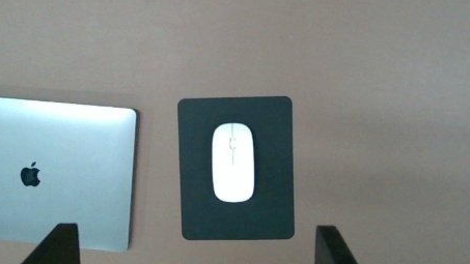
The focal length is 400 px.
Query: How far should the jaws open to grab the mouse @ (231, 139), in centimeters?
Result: 5.8 centimeters
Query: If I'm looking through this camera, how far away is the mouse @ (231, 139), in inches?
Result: 22.2 inches
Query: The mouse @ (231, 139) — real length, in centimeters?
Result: 11.1 centimeters
